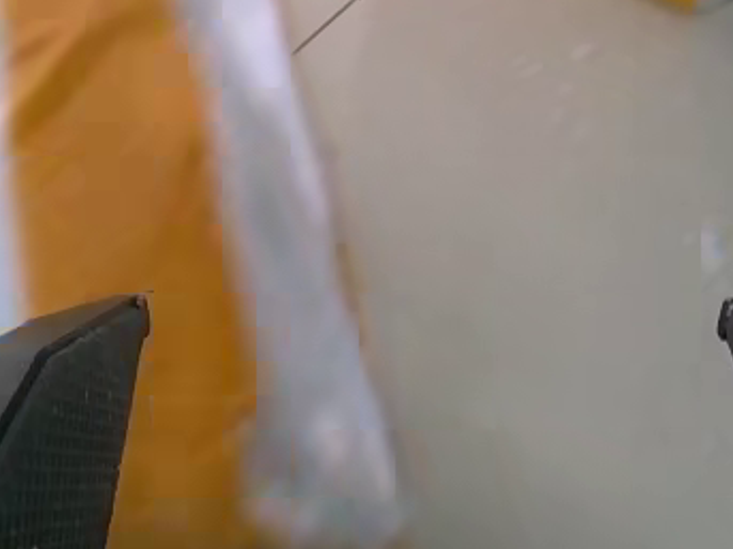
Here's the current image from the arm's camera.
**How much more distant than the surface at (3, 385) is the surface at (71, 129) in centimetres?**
6.3 cm

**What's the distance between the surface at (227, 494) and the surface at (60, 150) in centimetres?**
6.2 cm

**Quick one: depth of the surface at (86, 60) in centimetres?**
14.0 cm

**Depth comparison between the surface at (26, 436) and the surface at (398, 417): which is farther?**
the surface at (398, 417)

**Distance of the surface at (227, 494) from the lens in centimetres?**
12.5 cm

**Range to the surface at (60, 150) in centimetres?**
13.7 cm

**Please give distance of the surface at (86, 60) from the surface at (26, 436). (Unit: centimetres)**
8.7 cm

